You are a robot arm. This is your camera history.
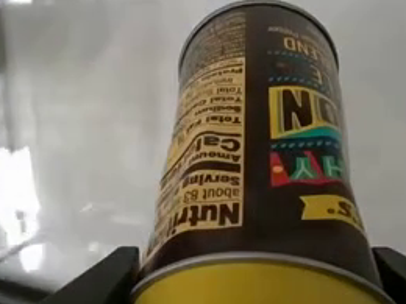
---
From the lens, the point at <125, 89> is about 0.285 m away.
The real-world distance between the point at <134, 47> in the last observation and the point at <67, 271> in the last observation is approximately 0.172 m.
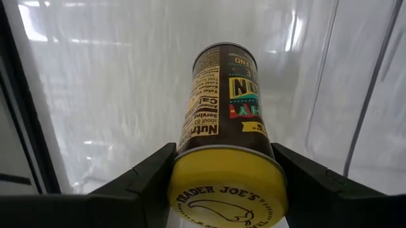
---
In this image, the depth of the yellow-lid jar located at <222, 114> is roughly 0.089 m.
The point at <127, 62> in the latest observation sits 0.200 m from the camera.
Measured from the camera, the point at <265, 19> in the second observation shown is 0.169 m away.
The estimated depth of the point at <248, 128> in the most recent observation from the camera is 0.084 m.
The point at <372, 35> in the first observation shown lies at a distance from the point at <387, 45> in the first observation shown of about 0.008 m.
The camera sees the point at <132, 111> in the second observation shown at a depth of 0.220 m.
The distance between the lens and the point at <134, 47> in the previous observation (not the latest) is 0.274 m.
